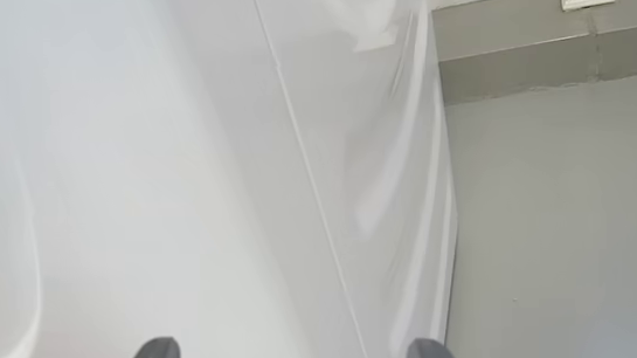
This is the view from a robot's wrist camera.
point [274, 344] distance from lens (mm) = 197
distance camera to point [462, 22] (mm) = 961
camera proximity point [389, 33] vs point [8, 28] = point [8, 28]
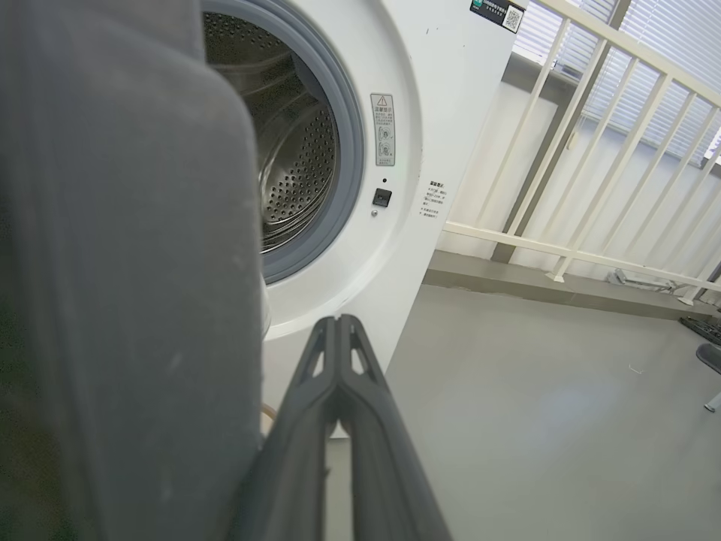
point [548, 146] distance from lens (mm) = 1374
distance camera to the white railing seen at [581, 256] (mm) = 1566
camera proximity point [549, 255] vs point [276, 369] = point [276, 369]
